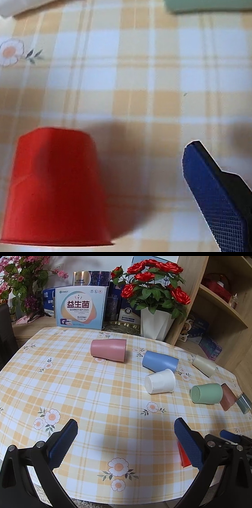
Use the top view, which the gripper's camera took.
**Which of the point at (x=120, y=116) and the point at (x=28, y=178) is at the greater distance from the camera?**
the point at (x=120, y=116)

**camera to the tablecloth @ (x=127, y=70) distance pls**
20.8 centimetres

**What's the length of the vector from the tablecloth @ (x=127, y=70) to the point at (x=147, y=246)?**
12.8 centimetres

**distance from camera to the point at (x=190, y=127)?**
18.8 centimetres

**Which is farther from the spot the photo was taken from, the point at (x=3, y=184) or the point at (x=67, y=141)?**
the point at (x=3, y=184)

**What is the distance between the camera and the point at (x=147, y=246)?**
16.9 centimetres

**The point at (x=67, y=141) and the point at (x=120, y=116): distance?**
5.7 centimetres

